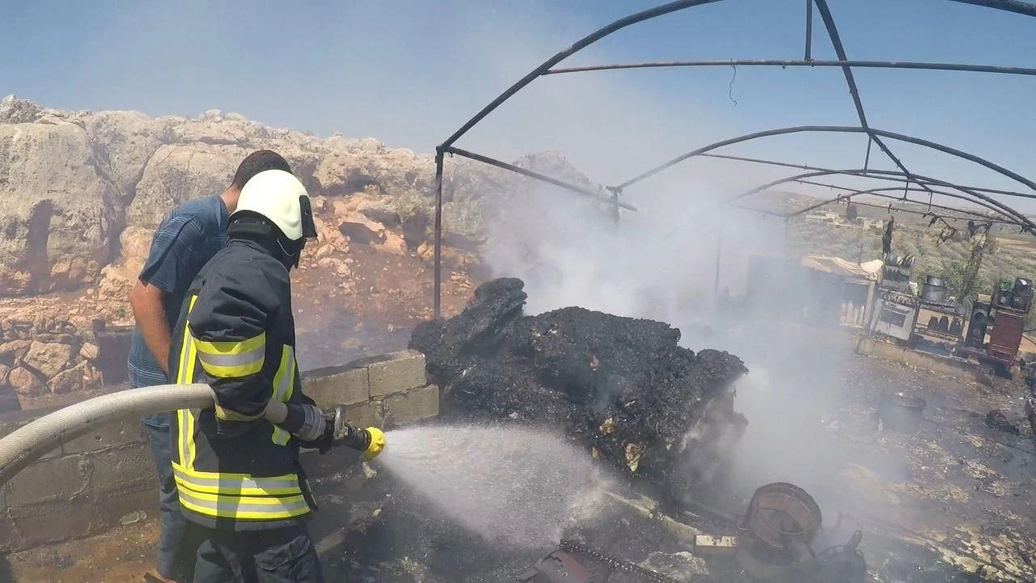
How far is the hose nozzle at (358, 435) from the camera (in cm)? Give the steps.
Edge pixels: (327, 415), (385, 445)
Real size ≈ 34.3 cm
Size in pixels = sqrt((385 - 327)^2 + (445 - 415)^2) = 65 px
Focal length ≈ 520 px
Depth = focal length * real size / size in pixels = 520 * 34.3 / 65 = 274.4 cm
